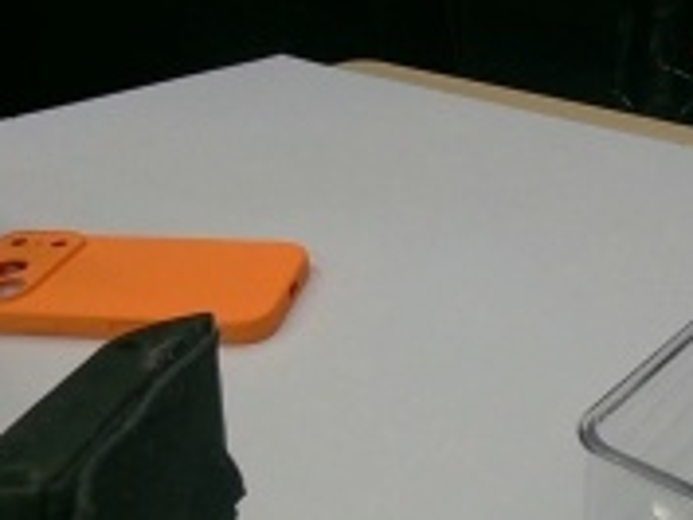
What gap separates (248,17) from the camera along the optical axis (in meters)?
1.489

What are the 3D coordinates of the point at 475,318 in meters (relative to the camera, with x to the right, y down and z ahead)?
(0.054, 0.024, 0.351)

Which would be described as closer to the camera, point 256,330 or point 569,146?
point 256,330

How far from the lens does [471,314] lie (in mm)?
354

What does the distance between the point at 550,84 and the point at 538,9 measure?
0.489 feet

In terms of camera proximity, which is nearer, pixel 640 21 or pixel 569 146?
pixel 569 146

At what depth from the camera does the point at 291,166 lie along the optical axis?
530 millimetres

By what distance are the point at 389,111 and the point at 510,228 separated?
21.3 cm

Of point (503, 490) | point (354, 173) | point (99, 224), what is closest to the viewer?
point (503, 490)

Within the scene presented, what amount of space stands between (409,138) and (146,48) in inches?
34.88

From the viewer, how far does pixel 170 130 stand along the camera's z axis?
60.5 centimetres

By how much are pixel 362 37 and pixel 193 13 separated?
417 millimetres

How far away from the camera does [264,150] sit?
1.828 feet

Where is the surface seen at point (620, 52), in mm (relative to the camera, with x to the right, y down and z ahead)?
(554, -420, 1677)

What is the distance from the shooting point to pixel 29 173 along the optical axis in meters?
0.546

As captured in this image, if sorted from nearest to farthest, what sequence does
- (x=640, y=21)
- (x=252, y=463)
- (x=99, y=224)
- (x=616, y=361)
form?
(x=252, y=463) → (x=616, y=361) → (x=99, y=224) → (x=640, y=21)

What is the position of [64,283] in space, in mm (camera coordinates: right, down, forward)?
(-117, 11, 383)

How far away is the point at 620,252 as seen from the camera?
0.394 m

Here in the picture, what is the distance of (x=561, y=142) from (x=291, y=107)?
20.6 centimetres

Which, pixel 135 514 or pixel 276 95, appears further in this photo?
pixel 276 95

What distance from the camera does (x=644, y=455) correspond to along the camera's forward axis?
7.55 inches

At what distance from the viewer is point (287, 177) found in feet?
1.683

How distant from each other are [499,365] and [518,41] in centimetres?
151.0
